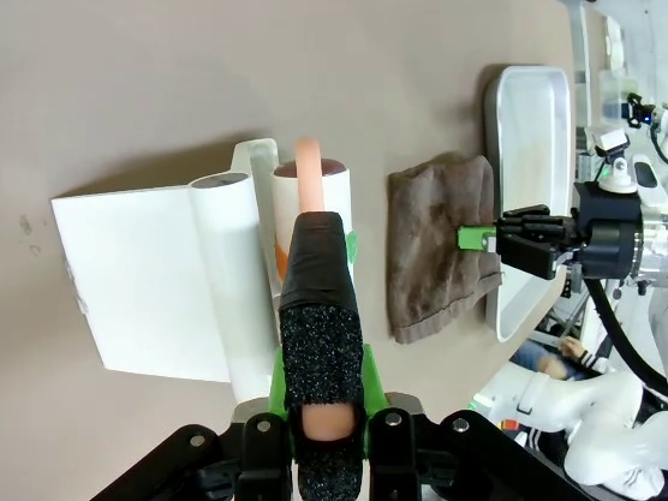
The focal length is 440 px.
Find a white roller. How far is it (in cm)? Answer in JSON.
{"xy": [225, 210], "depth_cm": 15.8}
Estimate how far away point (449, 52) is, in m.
0.388
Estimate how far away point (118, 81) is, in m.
0.209
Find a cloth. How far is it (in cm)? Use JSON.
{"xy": [436, 280], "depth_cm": 40.7}
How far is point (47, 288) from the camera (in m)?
0.205
